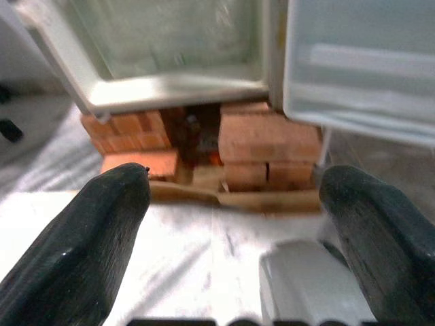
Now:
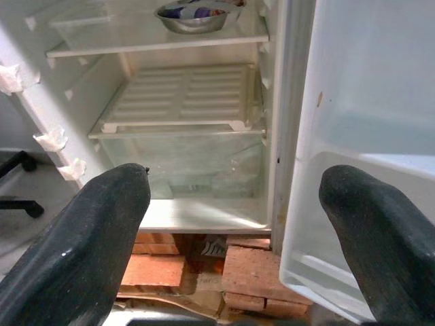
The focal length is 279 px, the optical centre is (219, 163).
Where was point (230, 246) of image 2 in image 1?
[224, 114]
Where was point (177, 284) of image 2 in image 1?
[172, 173]
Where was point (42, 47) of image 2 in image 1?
out of view
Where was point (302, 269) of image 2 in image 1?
[307, 72]
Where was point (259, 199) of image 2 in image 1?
[253, 63]
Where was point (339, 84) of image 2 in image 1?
out of view
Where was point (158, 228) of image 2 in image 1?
[142, 100]
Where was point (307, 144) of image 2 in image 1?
out of view
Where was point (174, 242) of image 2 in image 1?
[164, 130]
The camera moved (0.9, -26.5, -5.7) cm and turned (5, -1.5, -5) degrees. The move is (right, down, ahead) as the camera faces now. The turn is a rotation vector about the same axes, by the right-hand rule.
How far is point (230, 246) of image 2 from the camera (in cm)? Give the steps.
In image 1: (224, 114)
Lens distortion: small
Without the rotation = (224, 114) rotated by (-5, 1.5, 5) degrees = (234, 140)
Parallax in y = 140 - 246 = -106 px
Pixels from centre = 140 - 163 = -23 px
Depth = (focal length * move down - pixels from centre * move ahead) / parallax = (279 * (-26.5) - (-23) * (-5.7)) / (-106) = (-7393.5 - 131.1) / (-106) = -7524.6 / (-106) = 71.0 cm
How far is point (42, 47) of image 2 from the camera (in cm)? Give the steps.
In image 1: out of view, so can't triangulate
Depth ~ 48.2 cm
